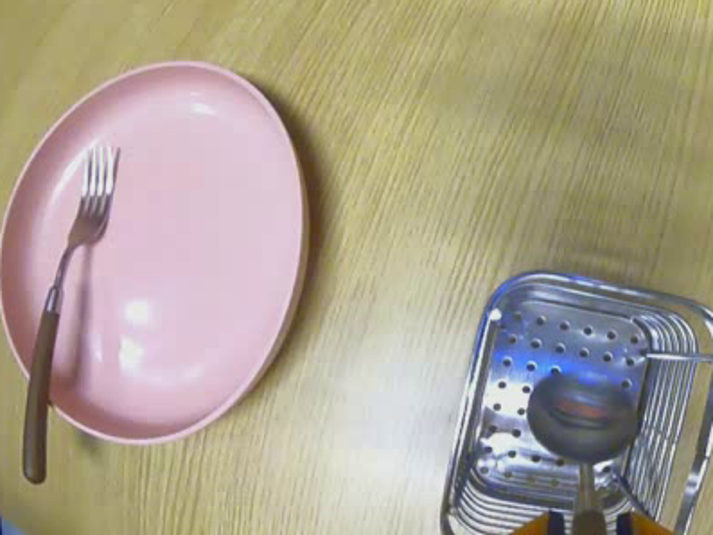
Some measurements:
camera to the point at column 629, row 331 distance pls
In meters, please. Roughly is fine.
Roughly 0.23 m

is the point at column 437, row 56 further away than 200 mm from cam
Yes

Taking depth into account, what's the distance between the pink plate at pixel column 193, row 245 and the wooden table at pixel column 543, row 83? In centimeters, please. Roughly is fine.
Roughly 20 cm

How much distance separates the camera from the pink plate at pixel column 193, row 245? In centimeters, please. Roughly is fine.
Roughly 30 cm

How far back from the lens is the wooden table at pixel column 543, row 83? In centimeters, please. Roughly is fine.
Roughly 27 cm

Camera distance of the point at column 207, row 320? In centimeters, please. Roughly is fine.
Roughly 29 cm

